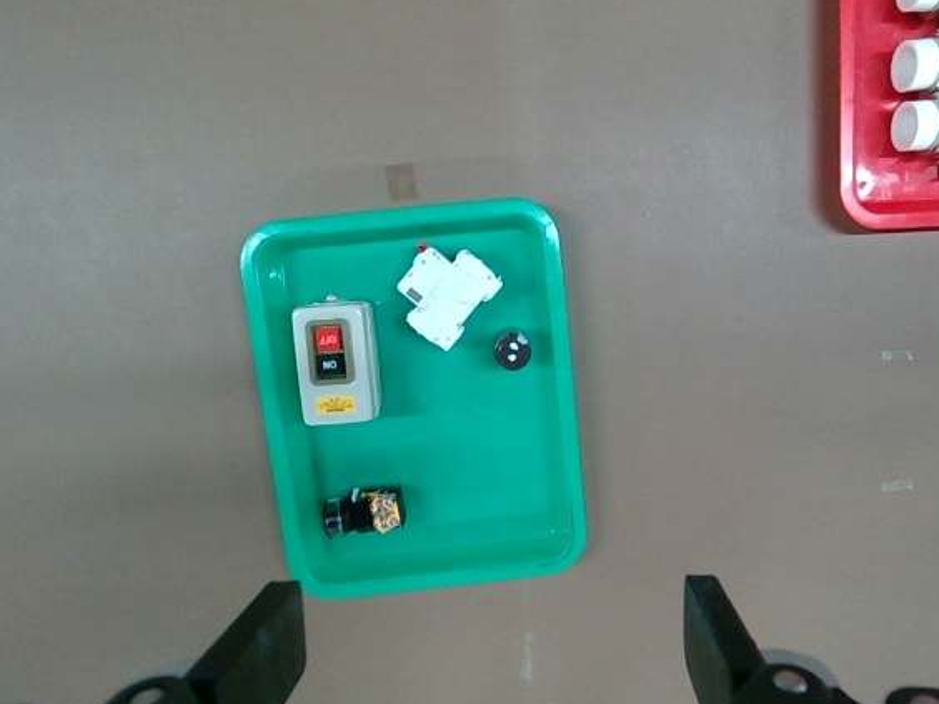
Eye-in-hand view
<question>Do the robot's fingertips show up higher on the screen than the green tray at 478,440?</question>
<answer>no</answer>
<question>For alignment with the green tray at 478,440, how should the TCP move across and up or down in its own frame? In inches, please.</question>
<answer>left 1.7 in, down 2.3 in</answer>
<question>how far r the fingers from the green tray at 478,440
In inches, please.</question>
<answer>16.7 in</answer>
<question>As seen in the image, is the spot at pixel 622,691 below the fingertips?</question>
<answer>yes</answer>
